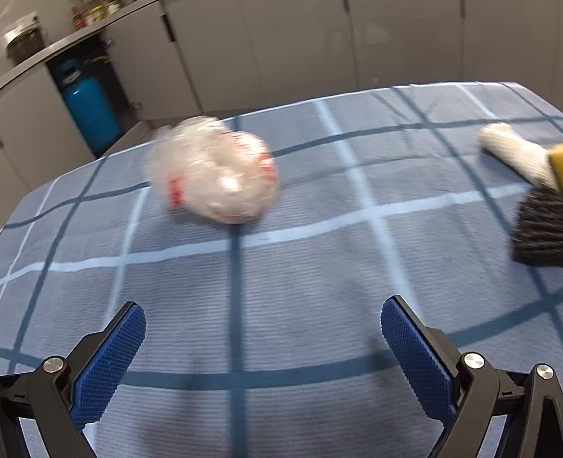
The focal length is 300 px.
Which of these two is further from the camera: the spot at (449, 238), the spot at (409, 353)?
spot at (449, 238)
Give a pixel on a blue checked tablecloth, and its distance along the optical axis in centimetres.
(264, 287), 19.4 cm
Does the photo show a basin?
No
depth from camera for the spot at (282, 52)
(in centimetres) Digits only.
107.4
